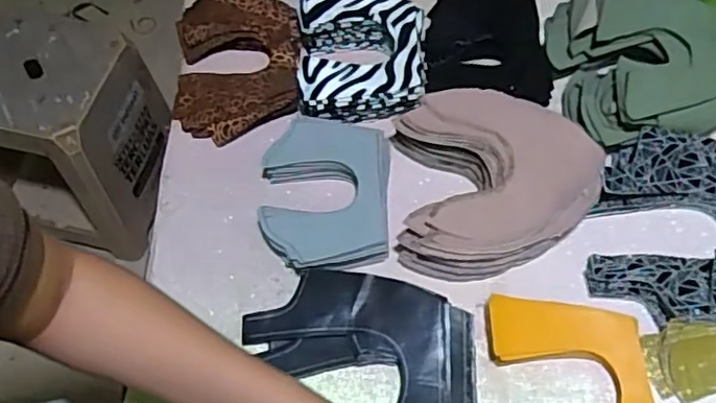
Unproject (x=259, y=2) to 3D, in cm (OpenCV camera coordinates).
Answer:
(-11.2, -22.5, 71.9)

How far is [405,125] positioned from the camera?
62.8 centimetres

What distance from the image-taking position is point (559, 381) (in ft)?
1.844

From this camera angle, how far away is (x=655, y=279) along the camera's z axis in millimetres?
583

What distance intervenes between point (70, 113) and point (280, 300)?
0.681 m

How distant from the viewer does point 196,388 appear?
40.2 centimetres

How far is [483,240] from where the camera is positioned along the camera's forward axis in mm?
574

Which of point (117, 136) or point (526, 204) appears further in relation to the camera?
point (117, 136)

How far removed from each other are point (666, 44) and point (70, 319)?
61.4 centimetres

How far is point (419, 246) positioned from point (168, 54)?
1.449 metres

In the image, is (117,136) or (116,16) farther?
(116,16)

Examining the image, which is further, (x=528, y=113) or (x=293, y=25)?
(x=293, y=25)

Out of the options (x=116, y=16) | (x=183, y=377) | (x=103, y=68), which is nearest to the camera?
(x=183, y=377)

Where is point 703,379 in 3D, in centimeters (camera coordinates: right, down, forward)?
(29.5, 15.2, 56.3)

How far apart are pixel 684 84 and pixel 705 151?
0.236 ft

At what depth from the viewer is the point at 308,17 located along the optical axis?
2.281 ft

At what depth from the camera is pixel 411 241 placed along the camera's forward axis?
22.84 inches

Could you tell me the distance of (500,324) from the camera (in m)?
0.565

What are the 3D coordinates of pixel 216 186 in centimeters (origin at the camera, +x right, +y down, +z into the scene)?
(-14.4, -1.5, 64.7)

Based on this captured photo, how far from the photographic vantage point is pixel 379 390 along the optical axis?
56.4cm

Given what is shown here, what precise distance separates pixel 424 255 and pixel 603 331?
16.3 centimetres

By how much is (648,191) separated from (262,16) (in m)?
0.442

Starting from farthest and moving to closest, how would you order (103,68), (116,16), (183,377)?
(116,16) → (103,68) → (183,377)
